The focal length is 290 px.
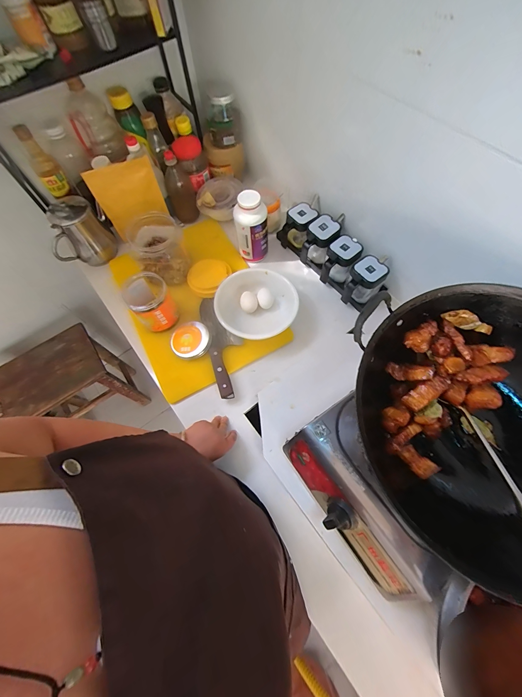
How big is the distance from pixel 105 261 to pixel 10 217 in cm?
25.2

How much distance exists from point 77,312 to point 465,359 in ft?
4.187

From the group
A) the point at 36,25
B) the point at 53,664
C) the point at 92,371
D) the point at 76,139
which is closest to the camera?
the point at 53,664

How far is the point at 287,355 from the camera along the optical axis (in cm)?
68.9

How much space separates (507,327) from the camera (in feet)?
1.433

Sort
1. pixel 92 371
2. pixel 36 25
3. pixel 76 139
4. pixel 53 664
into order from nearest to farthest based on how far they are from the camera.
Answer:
pixel 53 664, pixel 36 25, pixel 76 139, pixel 92 371

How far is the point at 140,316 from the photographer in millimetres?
634

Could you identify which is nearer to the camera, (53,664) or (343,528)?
(53,664)

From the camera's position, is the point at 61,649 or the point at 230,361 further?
the point at 230,361

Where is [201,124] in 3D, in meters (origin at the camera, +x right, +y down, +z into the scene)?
(-0.179, -0.679, 0.869)

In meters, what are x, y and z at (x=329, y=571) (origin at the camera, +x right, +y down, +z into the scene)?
(0.153, 0.497, 0.638)

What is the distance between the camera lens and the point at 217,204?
788 millimetres

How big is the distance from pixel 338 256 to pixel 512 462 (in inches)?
20.03

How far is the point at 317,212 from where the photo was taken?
2.489 ft

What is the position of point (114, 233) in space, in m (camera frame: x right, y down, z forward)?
(-0.443, -0.349, 0.868)

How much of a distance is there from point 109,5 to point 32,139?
0.319m

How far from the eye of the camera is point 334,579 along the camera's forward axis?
62.2cm

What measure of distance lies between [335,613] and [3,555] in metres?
0.672

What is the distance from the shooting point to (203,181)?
2.755 ft

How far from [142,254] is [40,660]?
2.187 ft

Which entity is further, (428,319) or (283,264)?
(283,264)

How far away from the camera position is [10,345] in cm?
110.6

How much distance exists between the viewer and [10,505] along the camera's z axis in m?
0.188
